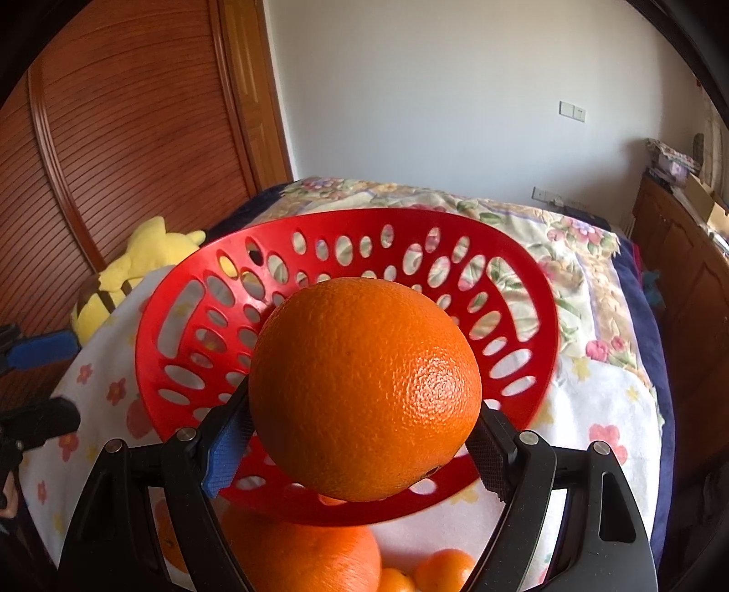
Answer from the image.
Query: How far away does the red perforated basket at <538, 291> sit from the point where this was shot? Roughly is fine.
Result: 14 centimetres
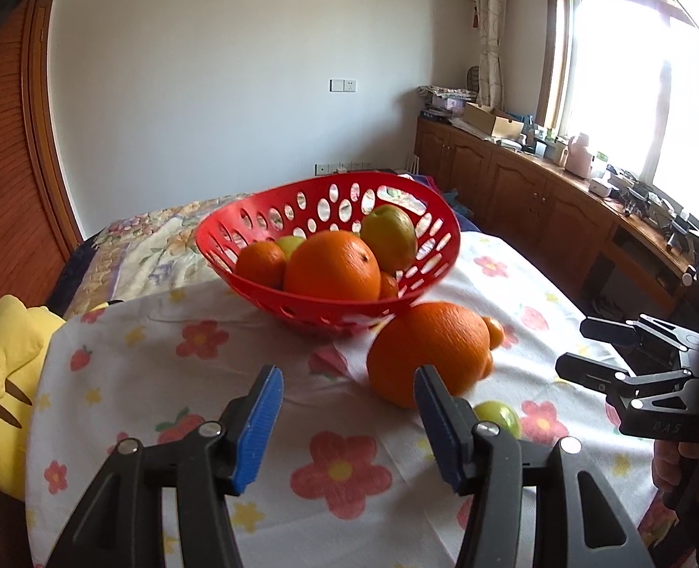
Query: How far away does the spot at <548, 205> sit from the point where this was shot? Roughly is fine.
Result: 113 centimetres
